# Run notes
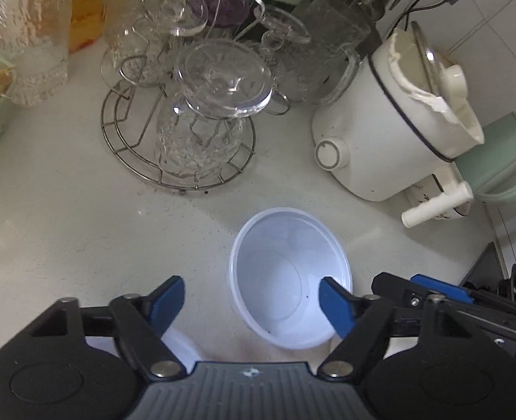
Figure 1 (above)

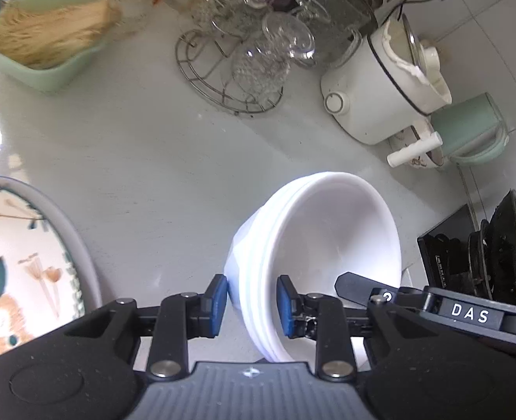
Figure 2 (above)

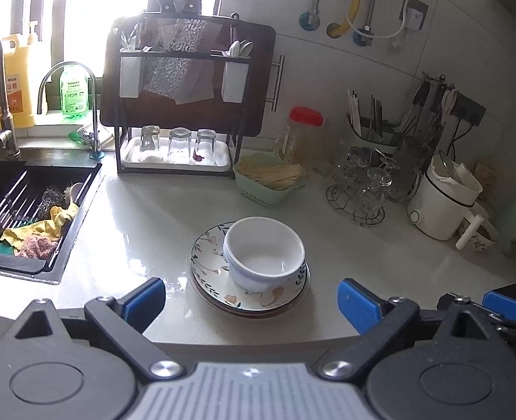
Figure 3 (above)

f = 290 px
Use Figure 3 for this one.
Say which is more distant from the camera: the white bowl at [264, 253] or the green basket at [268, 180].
The green basket is the farther one.
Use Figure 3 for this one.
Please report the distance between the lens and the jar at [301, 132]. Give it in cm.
Maybe 71.6 centimeters.
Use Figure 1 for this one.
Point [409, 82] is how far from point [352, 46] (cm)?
Around 9.2 centimeters.
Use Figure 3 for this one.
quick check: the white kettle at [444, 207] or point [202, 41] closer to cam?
Point [202, 41], it seems.
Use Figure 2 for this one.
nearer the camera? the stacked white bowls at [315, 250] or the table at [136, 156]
The stacked white bowls is the nearer one.
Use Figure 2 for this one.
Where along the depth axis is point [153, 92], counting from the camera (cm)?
Roughly 30.5 centimeters from the viewpoint.
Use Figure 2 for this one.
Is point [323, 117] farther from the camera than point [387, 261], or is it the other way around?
The farther one is point [323, 117].
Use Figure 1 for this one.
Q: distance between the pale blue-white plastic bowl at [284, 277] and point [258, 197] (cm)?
The distance is about 8.5 centimeters.
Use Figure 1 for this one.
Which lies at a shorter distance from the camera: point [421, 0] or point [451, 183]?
Point [451, 183], by the look of it.
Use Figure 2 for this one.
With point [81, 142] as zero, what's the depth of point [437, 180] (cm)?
42.6 centimeters farther.
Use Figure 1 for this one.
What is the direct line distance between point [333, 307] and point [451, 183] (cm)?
Straight line: 28.7 centimeters.
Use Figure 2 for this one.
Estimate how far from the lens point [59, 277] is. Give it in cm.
That's 17.2 centimeters.
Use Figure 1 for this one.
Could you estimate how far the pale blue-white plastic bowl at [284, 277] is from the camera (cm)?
Estimated at 27.7 centimeters.
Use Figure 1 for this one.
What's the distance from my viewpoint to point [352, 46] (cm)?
It's roughly 29.6 centimeters from the lens.
